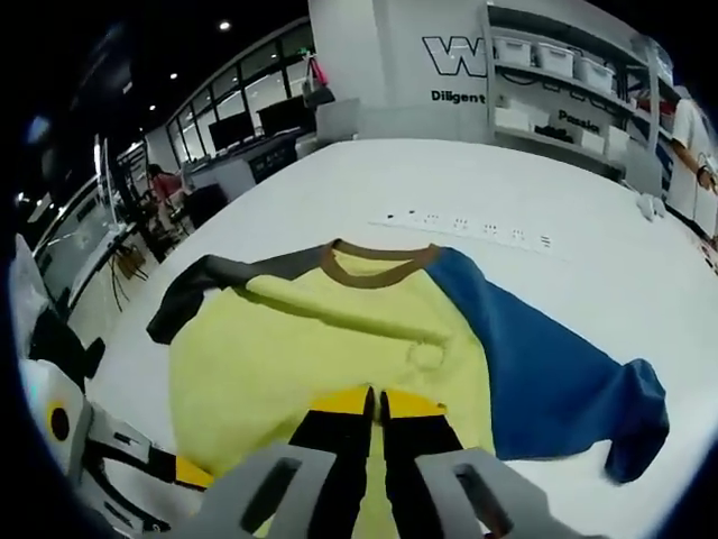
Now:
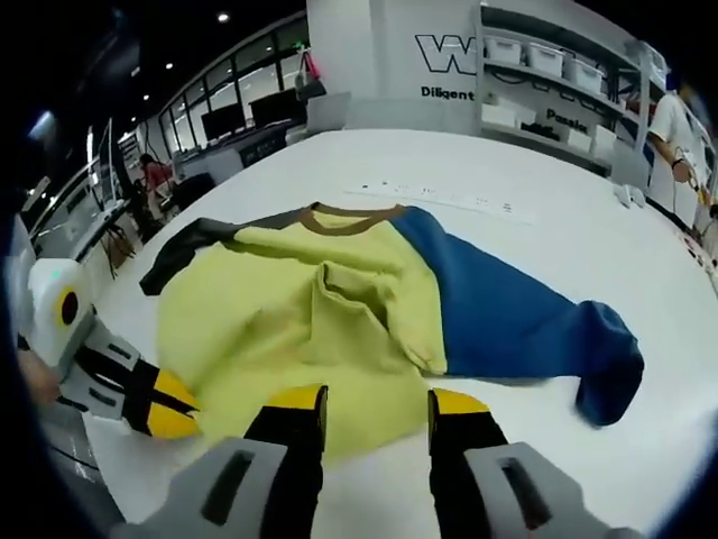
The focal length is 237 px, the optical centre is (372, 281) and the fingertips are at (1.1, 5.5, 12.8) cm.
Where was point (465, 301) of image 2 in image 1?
[512, 369]
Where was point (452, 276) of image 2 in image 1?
[498, 342]
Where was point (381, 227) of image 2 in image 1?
[417, 277]
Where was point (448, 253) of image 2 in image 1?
[491, 308]
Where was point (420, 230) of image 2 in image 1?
[459, 279]
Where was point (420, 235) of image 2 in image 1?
[459, 285]
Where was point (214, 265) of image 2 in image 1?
[226, 318]
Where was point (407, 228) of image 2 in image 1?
[445, 277]
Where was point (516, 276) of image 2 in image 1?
[561, 334]
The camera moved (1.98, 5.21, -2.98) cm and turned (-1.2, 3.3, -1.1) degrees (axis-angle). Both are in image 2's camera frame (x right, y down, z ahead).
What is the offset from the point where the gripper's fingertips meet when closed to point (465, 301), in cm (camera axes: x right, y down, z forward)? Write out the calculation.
Match in image 1: (512, 369)
Lens distortion: too large to triangulate
Estimated depth ≈ 18.4 cm
Right of the camera ≈ 7.6 cm
Down from the camera ≈ 1.6 cm
Offset = (right, down, depth) - fingertips = (7.6, 1.6, 18.4) - (1.1, 5.5, 12.8) = (6.5, -3.9, 5.6) cm
If I closed now, would that point be between the fingertips? no
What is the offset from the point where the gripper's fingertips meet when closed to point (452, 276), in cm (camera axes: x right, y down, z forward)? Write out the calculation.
Match in image 1: (498, 342)
Lens distortion: too large to triangulate
Estimated depth ≈ 20.2 cm
Right of the camera ≈ 7.1 cm
Down from the camera ≈ -0.4 cm
Offset = (right, down, depth) - fingertips = (7.1, -0.4, 20.2) - (1.1, 5.5, 12.8) = (6.0, -5.9, 7.4) cm
If I closed now, would that point be between the fingertips? no
